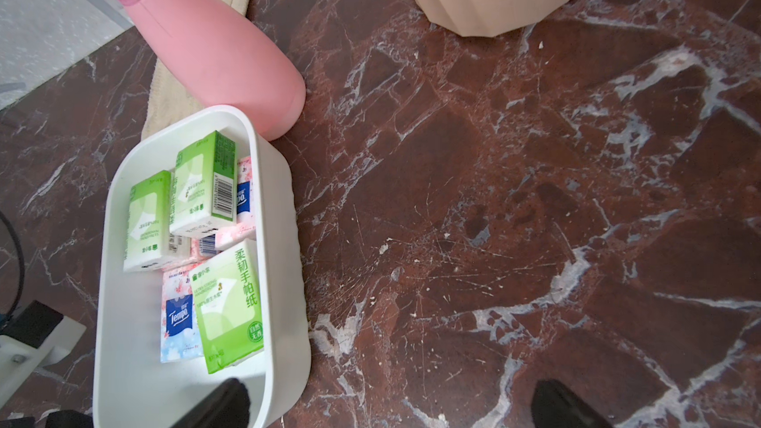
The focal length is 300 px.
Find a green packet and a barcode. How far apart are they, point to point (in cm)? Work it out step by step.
Green packet: pixel (226, 285), depth ≈ 21.5 cm
Barcode: pixel (222, 185), depth ≈ 24.9 cm
Gap across the image ≈ 7.4 cm
Depth gap = 24.9 - 21.5 = 3.4 cm
Straight-line distance = √(gap across the image² + depth gap²) = √(7.4² + 3.4²) = 8.1 cm
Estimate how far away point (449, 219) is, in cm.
23.5
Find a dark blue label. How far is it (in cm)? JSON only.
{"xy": [178, 307], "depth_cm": 26.3}
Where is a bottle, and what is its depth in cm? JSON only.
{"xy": [228, 64], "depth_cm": 23.6}
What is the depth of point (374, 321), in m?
0.24
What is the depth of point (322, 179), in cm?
28.1
